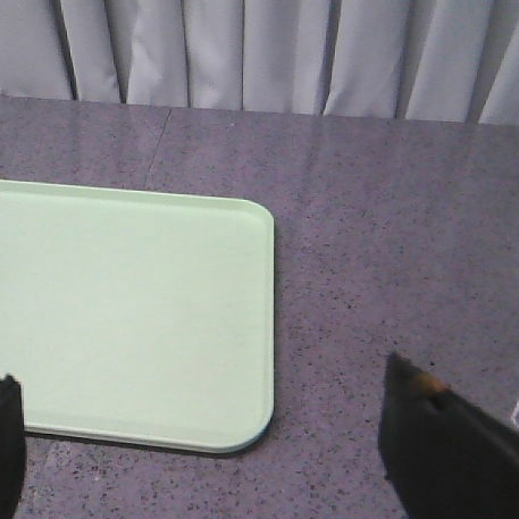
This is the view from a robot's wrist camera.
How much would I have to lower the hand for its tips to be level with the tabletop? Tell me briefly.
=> The tips are 18.7 cm up.
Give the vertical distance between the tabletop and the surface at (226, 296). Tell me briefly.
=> Its height is 0.0 cm.
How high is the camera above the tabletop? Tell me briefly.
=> It's 28.3 cm up.
